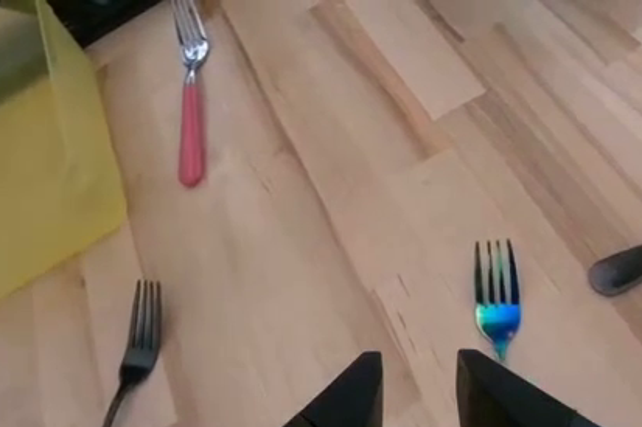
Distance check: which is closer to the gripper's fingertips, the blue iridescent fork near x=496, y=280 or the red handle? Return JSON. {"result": "blue iridescent fork"}
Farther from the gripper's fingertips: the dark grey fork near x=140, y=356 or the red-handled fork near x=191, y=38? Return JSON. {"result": "red-handled fork"}
